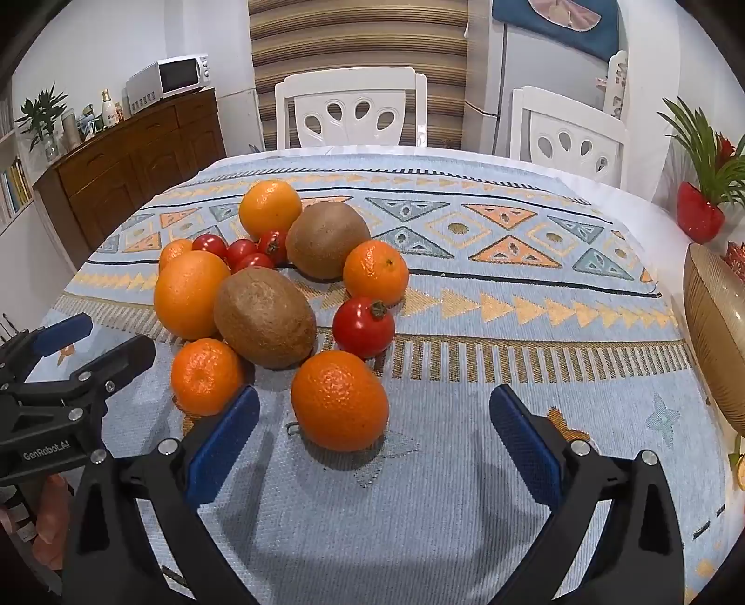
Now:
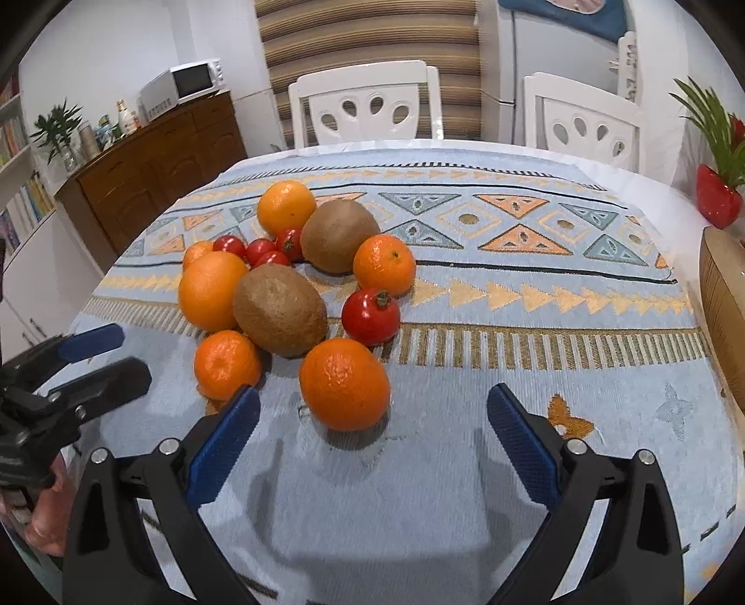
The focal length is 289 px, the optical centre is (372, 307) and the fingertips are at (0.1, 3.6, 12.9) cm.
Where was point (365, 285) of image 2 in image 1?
[356, 293]
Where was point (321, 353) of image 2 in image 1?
[316, 365]
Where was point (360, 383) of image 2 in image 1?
[361, 400]
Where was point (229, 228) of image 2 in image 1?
[208, 228]
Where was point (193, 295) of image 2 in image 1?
[170, 297]
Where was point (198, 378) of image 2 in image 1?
[175, 390]
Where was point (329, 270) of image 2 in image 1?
[315, 275]
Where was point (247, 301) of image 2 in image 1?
[231, 307]
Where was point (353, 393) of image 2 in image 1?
[354, 411]
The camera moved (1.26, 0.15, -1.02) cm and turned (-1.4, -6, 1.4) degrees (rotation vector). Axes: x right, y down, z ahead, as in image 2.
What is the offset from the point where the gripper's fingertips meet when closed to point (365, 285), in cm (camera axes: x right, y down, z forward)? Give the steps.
Same point in image 1: (356, 293)
Lens distortion: small
Corrected for the turn = (356, 293) rotated by (1.4, 6, -1.4) degrees = (386, 286)
Parallax in x = 386 - 365 = 21 px
Pixels from centre = 386 - 372 = 14 px
Depth = (focal length · move right - pixels from centre · move ahead) / parallax = (289 · 1.26 - 14 · (-1.02)) / 21 = (364.14 - (-14.28)) / 21 = 378.42 / 21 = 18.0 cm
Right of the camera = (x - centre x) · depth / focal length = (365 - 372) · 18.0 / 289 = -0.4 cm
Down from the camera = (y - centre y) · depth / focal length = (285 - 307) · 18.0 / 289 = -1.4 cm
From the fingertips = (right, down, depth) - fingertips = (-0.4, -1.4, 18.0) - (0.1, 3.6, 12.9) = (-0.5, -5.0, 5.1) cm
Between the fingers? no
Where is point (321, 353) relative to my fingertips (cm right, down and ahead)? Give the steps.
Same point in image 1: (316, 365)
Lens distortion: small
Corrected for the turn = (316, 365) rotated by (1.4, 6, -1.4) degrees = (348, 358)
Parallax in x = 348 - 321 = 27 px
Pixels from centre = 348 - 372 = -24 px
Depth = (focal length · move right - pixels from centre · move ahead) / parallax = (289 · 1.26 - (-24) · (-1.02)) / 27 = (364.14 - 24.48) / 27 = 339.66 / 27 = 12.6 cm
Right of the camera = (x - centre x) · depth / focal length = (321 - 372) · 12.6 / 289 = -2.2 cm
Down from the camera = (y - centre y) · depth / focal length = (353 - 307) · 12.6 / 289 = 2.0 cm
From the fingertips = (right, down, depth) - fingertips = (-2.2, 2.0, 12.6) - (0.1, 3.6, 12.9) = (-2.3, -1.6, -0.3) cm
Between the fingers? maybe
